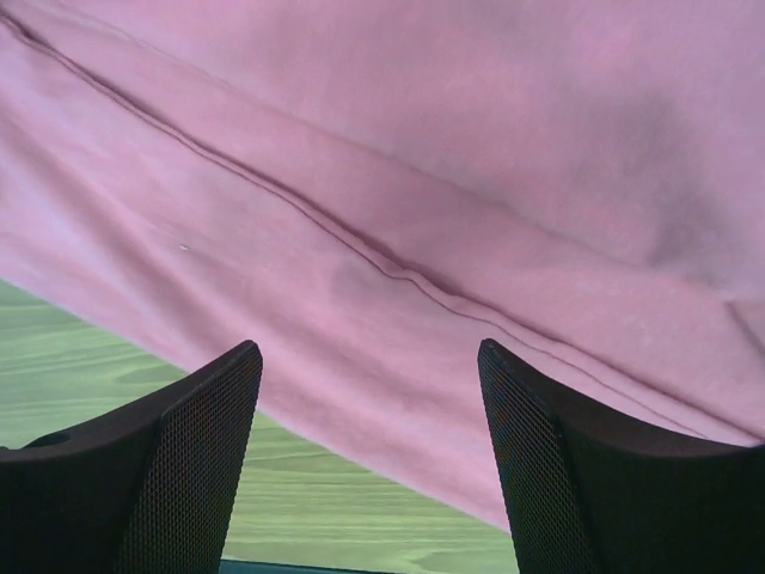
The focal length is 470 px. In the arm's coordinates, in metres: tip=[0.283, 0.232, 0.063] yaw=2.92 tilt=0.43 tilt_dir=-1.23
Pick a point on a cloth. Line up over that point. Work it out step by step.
Cloth: pixel (367, 188)
Where the gripper would land: (398, 280)
Error right in the picture ≈ -0.011 m
Error up in the picture ≈ 0.037 m
Picture right, in the arm's axes = (cos(yaw), sin(yaw)) = (cos(2.92), sin(2.92)) = (-0.976, 0.220)
Picture up, in the arm's axes = (-sin(yaw), cos(yaw)) = (-0.220, -0.976)
Move = error right × picture right + error up × picture up = -0.011 × (-0.976, 0.220) + 0.037 × (-0.220, -0.976) = (0.003, -0.039) m
New position = tip + move = (0.283, 0.232) + (0.003, -0.039) = (0.286, 0.193) m
Distance to move = √(0.003² + (-0.039)²) = 0.039 m
Already lined up (within 0.02 m)? 0.039 ≥ 0.02, so no
